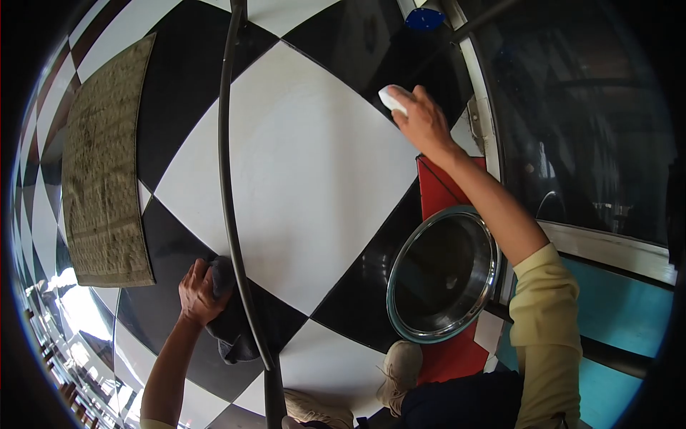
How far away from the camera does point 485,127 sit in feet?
1.412

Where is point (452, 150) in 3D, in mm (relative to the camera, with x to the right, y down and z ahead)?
(156, -94, 291)

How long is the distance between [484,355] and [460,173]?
714 millimetres

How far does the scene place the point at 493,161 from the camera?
432 millimetres

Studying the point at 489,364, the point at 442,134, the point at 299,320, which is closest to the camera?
the point at 442,134

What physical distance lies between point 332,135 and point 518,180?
1.445 ft

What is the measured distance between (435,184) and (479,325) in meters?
0.460

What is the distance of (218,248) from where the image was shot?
1.152ft

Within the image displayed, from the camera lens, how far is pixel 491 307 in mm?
413

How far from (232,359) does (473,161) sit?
58.8cm

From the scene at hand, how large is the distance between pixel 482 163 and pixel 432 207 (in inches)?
7.83

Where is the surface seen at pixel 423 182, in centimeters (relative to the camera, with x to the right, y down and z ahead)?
(15.6, -6.5, 42.5)

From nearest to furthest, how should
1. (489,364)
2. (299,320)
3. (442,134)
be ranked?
(442,134) → (299,320) → (489,364)

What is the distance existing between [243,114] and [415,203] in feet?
1.237

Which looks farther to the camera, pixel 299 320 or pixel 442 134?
pixel 299 320

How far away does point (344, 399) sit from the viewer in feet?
1.445

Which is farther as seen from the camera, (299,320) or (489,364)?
(489,364)

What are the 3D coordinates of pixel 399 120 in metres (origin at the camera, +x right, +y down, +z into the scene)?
(0.088, -0.154, 0.333)

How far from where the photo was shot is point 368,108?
38.0cm

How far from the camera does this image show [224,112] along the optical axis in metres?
0.255

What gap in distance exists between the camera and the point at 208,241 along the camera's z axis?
0.346m

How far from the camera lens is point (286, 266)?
1.226ft
